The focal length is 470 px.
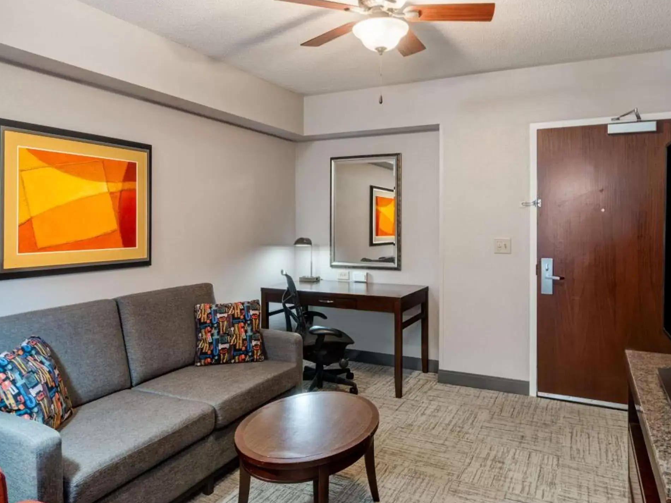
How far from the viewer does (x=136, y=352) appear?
266 cm

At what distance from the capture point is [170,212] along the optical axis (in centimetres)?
329

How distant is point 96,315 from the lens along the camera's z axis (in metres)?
2.56

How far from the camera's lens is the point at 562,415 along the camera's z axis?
3.24m

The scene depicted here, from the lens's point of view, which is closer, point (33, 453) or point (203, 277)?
point (33, 453)

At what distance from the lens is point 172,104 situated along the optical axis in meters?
3.22

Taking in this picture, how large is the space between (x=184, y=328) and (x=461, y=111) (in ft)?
8.72

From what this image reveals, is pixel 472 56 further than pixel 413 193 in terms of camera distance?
No

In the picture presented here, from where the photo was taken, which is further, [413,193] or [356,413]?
[413,193]

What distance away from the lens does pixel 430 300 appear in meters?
4.18

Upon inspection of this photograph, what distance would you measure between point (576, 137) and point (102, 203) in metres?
3.24

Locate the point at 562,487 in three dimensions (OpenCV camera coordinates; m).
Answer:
(1.13, 1.17, 2.36)

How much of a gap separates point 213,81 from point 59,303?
5.87 feet

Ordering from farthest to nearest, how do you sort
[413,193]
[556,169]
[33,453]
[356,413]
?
[413,193] > [556,169] > [356,413] > [33,453]

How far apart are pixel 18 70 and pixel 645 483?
3.20 m

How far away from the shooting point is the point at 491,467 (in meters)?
2.56

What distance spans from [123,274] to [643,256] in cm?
347

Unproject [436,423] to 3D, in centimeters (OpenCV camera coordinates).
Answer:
(67, 113, 312)

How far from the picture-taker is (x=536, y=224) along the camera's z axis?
3.50 metres

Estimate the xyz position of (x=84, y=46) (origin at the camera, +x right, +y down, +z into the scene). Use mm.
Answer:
(-1343, -1104, 2480)

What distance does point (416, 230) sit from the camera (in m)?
4.23

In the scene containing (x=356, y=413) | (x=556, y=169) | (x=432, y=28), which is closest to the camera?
(x=356, y=413)

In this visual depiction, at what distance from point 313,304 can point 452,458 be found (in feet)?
5.32
